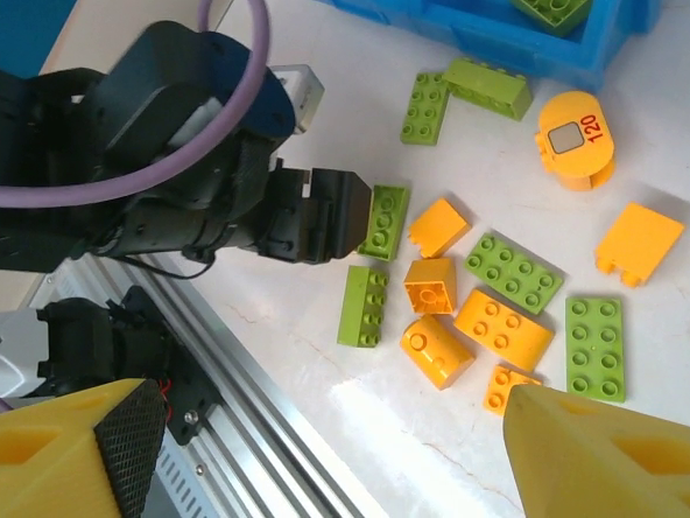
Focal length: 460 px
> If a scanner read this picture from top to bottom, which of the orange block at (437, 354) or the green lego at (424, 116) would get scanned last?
the orange block
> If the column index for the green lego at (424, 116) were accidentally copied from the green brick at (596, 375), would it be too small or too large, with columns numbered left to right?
too large
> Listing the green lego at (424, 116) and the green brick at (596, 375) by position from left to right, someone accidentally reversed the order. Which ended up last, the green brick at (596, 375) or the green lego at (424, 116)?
the green lego
